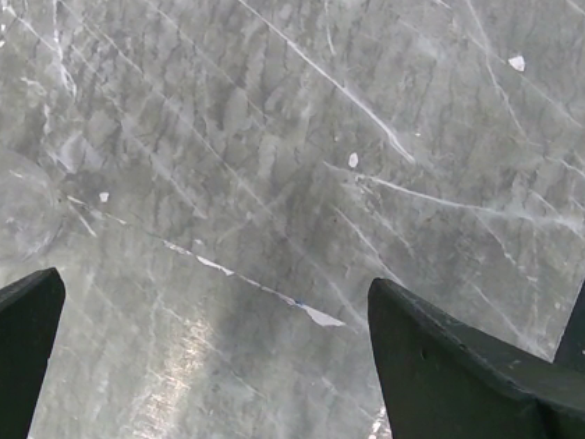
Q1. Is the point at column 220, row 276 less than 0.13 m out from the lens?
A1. no

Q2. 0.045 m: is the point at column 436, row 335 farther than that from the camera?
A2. yes

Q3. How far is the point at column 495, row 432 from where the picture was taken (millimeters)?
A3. 85 mm

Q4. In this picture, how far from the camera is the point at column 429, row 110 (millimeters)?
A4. 313 mm

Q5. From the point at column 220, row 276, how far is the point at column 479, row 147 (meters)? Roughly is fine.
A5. 0.16 m

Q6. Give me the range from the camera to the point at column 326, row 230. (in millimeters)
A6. 301 mm

